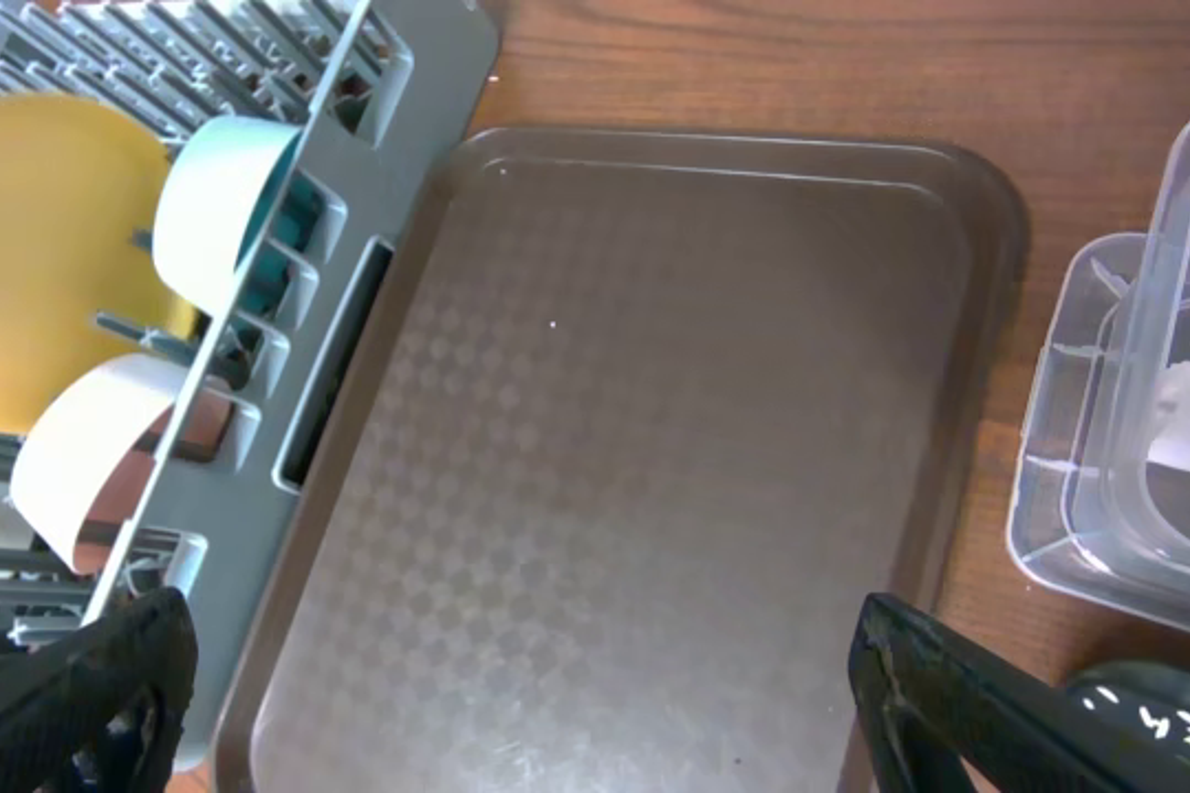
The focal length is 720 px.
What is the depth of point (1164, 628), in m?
0.238
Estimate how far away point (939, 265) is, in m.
0.301
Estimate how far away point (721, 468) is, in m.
0.315
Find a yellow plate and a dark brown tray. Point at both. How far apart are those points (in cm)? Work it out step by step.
Yellow plate: at (18, 188), depth ≈ 33.8 cm
Dark brown tray: at (644, 450), depth ≈ 33.3 cm
Gap in the image plane ≈ 32.2 cm
Depth gap = 33.8 - 33.3 = 0.5 cm
Distance = sqrt(gap in the image plane^2 + depth gap^2) = sqrt(32.2^2 + 0.5^2) = 32.2 cm
